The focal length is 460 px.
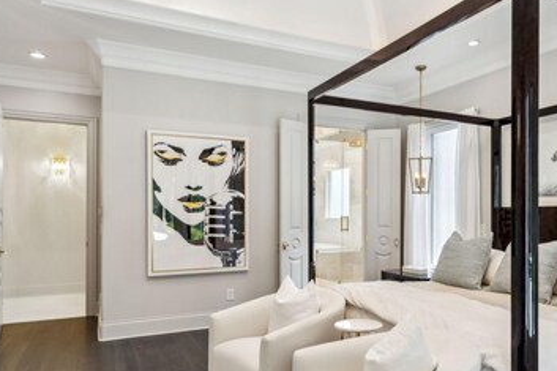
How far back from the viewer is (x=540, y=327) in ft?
5.97

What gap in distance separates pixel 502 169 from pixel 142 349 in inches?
143

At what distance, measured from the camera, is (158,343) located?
4.30m

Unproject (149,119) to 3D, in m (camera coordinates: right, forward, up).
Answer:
(-1.24, 4.74, 0.63)

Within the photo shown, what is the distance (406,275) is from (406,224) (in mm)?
968

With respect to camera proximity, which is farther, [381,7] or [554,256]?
[381,7]

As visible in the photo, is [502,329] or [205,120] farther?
[205,120]

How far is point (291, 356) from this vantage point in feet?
7.86

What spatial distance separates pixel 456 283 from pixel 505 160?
151cm

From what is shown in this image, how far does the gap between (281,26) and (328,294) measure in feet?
8.65

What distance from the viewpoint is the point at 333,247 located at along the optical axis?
4967 millimetres

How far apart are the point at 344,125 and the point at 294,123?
646 millimetres

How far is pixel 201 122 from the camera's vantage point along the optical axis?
4921 millimetres

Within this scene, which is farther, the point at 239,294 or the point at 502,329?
the point at 239,294

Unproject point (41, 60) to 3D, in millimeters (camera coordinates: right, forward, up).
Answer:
(-2362, 5068, 1242)

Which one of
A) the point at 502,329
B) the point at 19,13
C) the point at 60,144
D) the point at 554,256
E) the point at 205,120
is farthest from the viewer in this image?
the point at 60,144

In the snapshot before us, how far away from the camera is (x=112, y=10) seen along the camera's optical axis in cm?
393

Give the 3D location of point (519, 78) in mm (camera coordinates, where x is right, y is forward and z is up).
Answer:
(884, 1613, 390)

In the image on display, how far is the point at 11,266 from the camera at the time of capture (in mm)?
7146

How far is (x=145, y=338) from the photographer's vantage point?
4460 millimetres

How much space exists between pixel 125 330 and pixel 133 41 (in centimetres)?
271

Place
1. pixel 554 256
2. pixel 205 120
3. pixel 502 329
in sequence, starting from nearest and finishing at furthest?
pixel 502 329
pixel 554 256
pixel 205 120

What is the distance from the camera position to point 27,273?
721 cm
